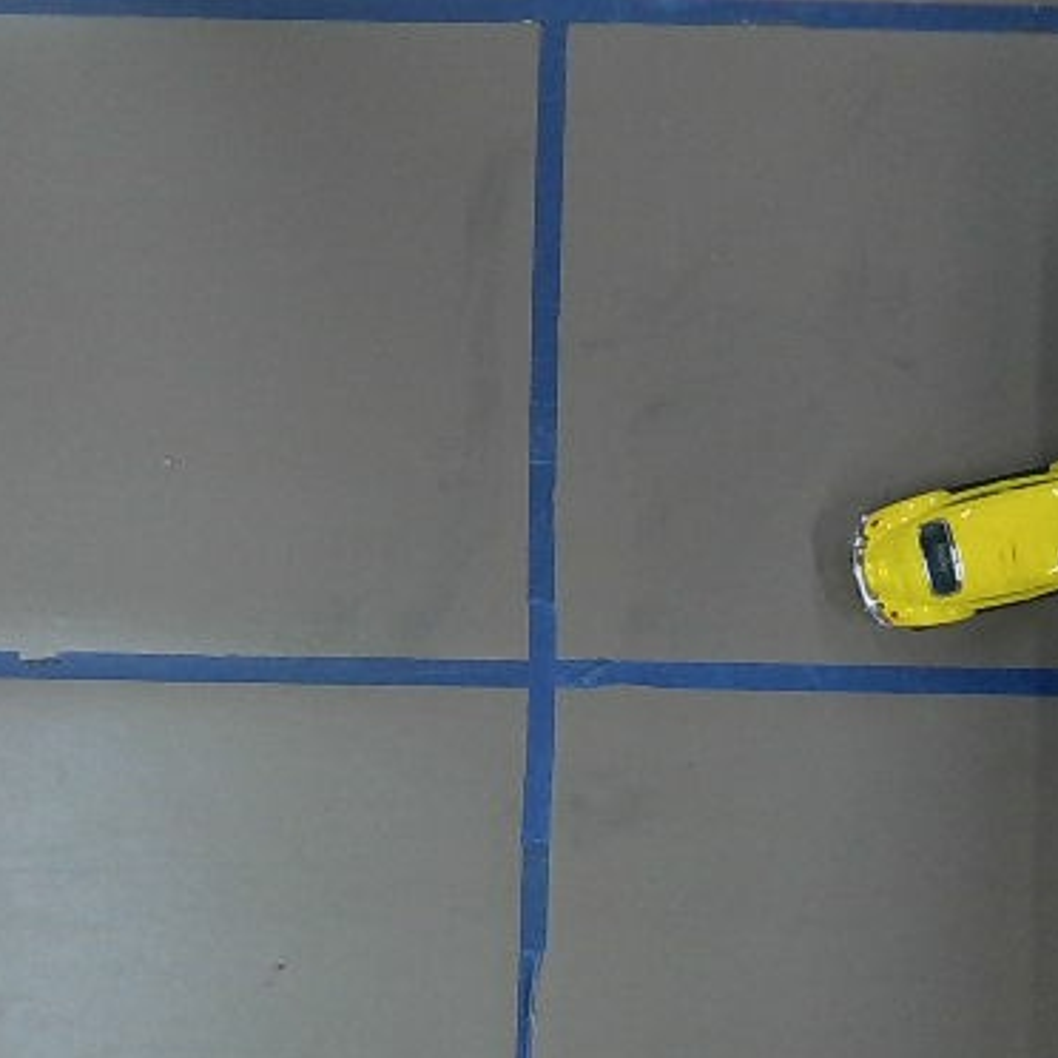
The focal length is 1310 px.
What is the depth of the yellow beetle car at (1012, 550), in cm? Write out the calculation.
Real size ≈ 4.1 cm
Edge pixels: (997, 482), (1023, 598)
Apparent size = sqrt((1023 - 997)^2 + (598 - 482)^2) = 119 px
Depth = focal length * real size / apparent size = 1310 * 4.1 / 119 = 45.1 cm
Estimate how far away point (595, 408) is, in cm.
47.9
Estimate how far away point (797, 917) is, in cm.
48.6
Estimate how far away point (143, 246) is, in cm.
47.5
